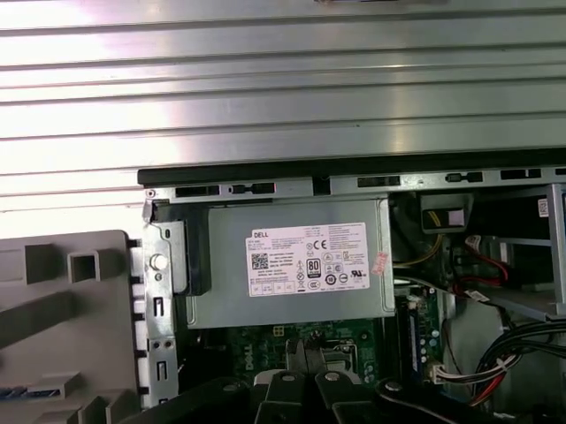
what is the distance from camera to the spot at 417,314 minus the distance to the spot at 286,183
Something like 0.135 meters.
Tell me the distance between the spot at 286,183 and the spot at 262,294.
Close to 0.072 meters.
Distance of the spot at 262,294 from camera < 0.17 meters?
no
